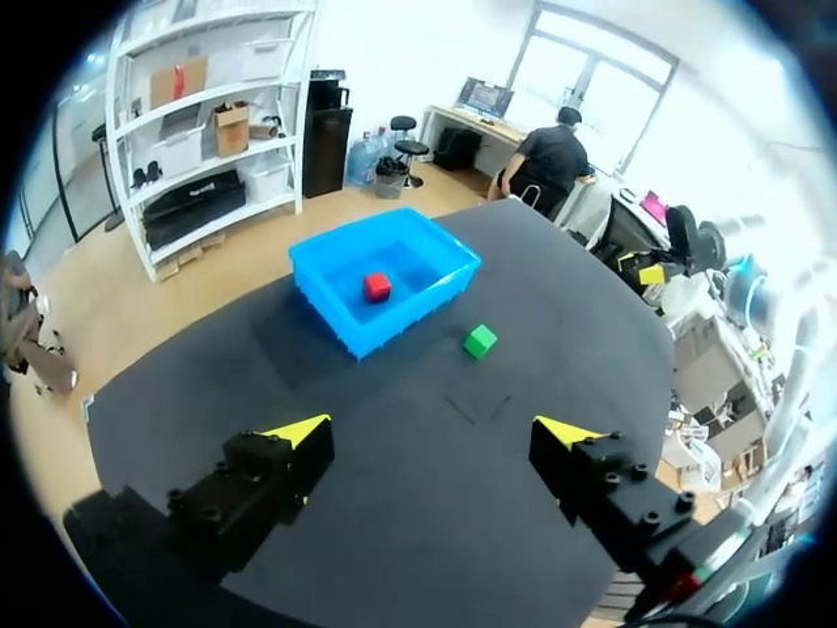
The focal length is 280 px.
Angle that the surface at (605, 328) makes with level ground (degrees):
0
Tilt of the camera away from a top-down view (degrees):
42
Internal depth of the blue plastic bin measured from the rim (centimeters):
7
